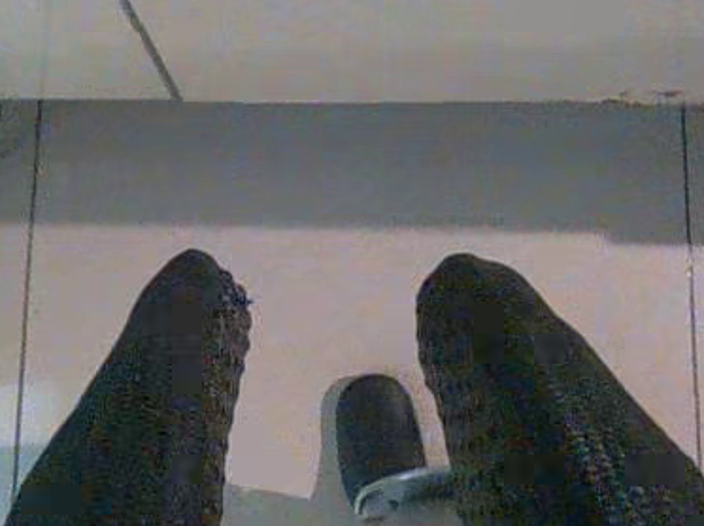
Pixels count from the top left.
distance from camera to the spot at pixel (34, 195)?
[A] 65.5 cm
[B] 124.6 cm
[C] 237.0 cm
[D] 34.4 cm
A
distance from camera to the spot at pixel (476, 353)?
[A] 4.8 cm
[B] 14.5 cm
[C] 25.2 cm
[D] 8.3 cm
D
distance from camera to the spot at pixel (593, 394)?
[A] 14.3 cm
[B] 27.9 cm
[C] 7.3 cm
C
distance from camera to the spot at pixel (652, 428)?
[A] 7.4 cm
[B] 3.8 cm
A
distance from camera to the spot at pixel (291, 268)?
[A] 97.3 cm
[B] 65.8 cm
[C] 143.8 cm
B
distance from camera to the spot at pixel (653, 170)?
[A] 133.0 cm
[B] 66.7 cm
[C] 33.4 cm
B
